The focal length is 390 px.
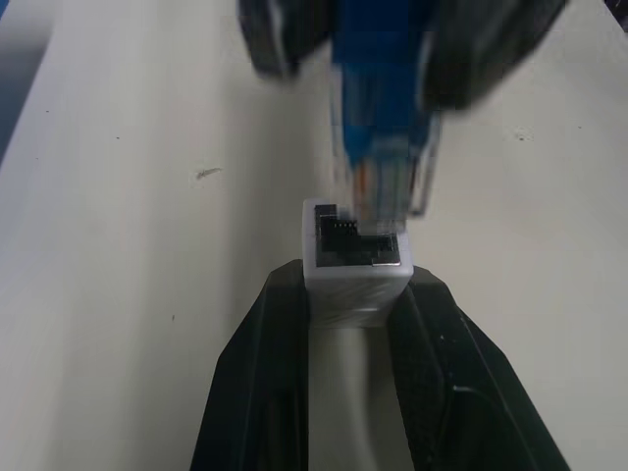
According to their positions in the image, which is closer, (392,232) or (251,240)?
(392,232)

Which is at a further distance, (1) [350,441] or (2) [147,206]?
(2) [147,206]

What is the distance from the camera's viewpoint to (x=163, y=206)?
11.6 cm

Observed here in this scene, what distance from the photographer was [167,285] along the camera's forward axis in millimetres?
103

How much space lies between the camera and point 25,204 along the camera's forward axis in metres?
0.116

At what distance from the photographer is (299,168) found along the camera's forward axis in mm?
124

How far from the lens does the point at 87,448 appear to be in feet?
0.276

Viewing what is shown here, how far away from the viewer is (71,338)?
0.096 meters

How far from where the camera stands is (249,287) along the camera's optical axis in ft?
0.335

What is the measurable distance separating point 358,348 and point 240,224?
0.160ft

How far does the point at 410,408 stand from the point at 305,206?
44mm

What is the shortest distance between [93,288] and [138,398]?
33 mm

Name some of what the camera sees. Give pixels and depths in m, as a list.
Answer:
- tiny white plastic coupler (355, 257): 0.075 m

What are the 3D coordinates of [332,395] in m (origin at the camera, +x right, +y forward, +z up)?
(0.004, 0.087, -0.036)

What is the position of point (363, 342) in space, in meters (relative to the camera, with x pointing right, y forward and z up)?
(0.012, 0.093, -0.025)

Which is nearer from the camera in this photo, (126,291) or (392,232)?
(392,232)

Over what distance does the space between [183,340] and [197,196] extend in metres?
0.044

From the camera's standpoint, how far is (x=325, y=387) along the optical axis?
0.088m
